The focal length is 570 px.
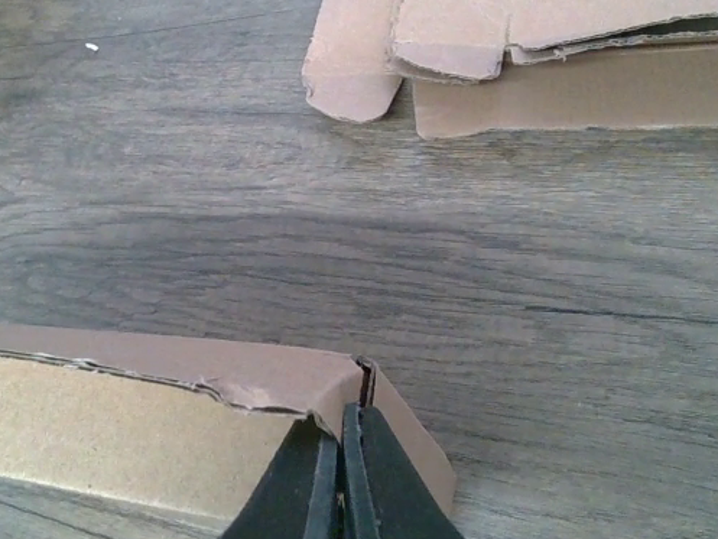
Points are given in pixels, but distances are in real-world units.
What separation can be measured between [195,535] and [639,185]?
0.236 m

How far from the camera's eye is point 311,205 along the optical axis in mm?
281

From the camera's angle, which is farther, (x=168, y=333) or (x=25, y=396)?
(x=168, y=333)

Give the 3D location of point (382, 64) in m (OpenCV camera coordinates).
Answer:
(0.012, -0.111, 0.300)

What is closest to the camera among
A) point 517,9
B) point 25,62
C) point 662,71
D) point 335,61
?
point 662,71

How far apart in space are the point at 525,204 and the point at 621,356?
75 mm

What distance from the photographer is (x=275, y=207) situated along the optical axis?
287 millimetres

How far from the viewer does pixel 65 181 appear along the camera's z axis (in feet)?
1.096

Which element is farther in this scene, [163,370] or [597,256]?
[597,256]

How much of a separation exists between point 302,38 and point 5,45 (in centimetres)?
25.7

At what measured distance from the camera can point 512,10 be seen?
28.8cm

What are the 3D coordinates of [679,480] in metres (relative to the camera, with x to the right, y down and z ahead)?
(0.108, 0.071, 0.199)

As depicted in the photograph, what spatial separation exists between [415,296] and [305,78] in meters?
0.140

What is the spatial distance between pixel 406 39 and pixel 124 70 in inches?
7.73

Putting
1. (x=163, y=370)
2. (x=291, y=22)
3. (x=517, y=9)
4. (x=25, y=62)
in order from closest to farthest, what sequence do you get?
1. (x=163, y=370)
2. (x=517, y=9)
3. (x=291, y=22)
4. (x=25, y=62)

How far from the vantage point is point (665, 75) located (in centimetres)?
24.7

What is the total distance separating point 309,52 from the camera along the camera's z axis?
0.318m

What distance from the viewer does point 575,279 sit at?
23.4cm

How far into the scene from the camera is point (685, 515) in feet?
0.640

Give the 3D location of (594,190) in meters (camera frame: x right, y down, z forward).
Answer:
(0.102, -0.035, 0.247)

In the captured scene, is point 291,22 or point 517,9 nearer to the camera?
point 517,9

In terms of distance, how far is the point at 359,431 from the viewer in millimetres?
85

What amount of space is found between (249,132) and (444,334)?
160 mm
